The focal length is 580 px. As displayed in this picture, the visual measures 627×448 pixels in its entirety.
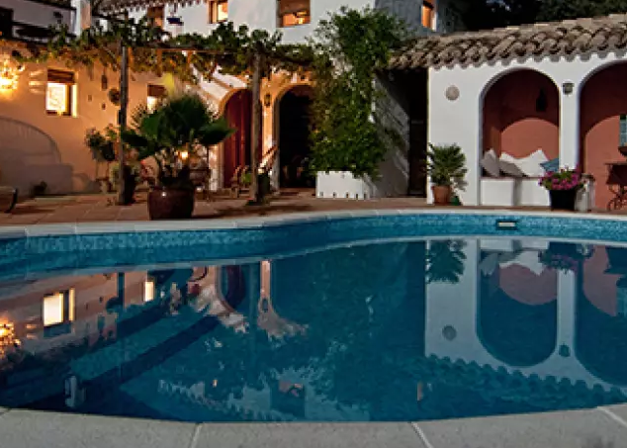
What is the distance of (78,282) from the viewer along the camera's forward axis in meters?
6.20

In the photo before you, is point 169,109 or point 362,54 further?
point 362,54

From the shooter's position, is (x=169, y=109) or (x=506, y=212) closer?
(x=169, y=109)

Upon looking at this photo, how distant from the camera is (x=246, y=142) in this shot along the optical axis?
17214 mm

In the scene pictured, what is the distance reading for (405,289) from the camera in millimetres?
6415

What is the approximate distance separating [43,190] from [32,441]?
41.4 feet

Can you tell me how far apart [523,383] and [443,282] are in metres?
2.93

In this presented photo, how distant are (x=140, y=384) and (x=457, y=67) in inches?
431

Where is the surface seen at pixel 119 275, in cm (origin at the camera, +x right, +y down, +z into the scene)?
(-219, 55, 659)

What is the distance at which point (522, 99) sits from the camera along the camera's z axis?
13449 millimetres

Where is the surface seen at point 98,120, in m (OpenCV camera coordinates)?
(-5.56, -2.70, 14.68)

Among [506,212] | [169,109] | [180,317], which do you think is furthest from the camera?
[506,212]

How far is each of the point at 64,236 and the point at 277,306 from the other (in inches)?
131

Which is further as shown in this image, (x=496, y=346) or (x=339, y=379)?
(x=496, y=346)

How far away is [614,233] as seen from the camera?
9711 millimetres

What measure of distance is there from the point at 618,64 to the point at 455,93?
340 centimetres

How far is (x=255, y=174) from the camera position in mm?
11030

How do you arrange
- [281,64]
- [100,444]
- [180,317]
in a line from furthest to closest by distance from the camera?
[281,64] > [180,317] > [100,444]

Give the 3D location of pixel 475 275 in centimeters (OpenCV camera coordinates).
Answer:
(192, 58, 712)

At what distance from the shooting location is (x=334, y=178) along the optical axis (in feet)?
46.1

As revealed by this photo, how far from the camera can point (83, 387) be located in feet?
11.7

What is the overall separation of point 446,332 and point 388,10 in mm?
11066

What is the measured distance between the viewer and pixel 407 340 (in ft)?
15.4
